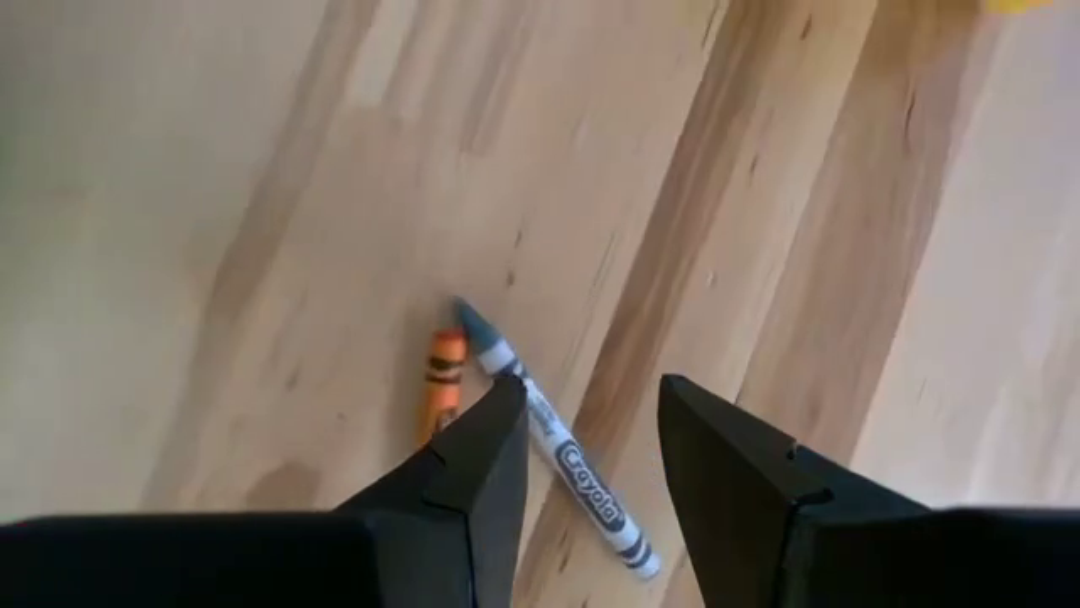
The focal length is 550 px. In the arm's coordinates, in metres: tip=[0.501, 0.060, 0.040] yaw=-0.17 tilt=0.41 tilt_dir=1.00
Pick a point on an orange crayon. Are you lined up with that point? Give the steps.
Orange crayon: at (442, 375)
Spot straight below the gripper: (563, 374)
Offset right in the picture ≈ -0.032 m
Offset up in the picture ≈ 0.001 m
Picture right, in the arm's axes = (cos(yaw), sin(yaw)) = (cos(-0.17), sin(-0.17)) = (0.986, -0.169)
Picture up, in the arm's axes = (-sin(yaw), cos(yaw)) = (0.169, 0.986)
Move = offset right * picture right + offset up * picture up = -0.032 * (0.986, -0.169) + 0.001 * (0.169, 0.986) = (-0.031, 0.006) m
Target = tip + move = (0.501, 0.060) + (-0.031, 0.006) = (0.470, 0.066) m
Distance to move = sqrt((-0.031)^2 + 0.006^2) = 0.032 m
Lined up (within 0.02 m)? 0.032 >= 0.02, so no
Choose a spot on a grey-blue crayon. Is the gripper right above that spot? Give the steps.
Grey-blue crayon: at (554, 443)
Spot straight below the gripper: (563, 374)
Offset right in the picture ≈ -0.003 m
Offset up in the picture ≈ -0.018 m
Picture right, in the arm's axes = (cos(yaw), sin(yaw)) = (cos(-0.17), sin(-0.17)) = (0.986, -0.169)
Picture up, in the arm's axes = (-sin(yaw), cos(yaw)) = (0.169, 0.986)
Move = offset right * picture right + offset up * picture up = -0.003 * (0.986, -0.169) + (-0.018) * (0.169, 0.986) = (-0.006, -0.017) m
Target = tip + move = (0.501, 0.060) + (-0.006, -0.017) = (0.495, 0.043) m
Distance to move = sqrt((-0.006)^2 + (-0.017)^2) = 0.018 m
Lined up (within 0.02 m)? 0.018 < 0.02, so yes
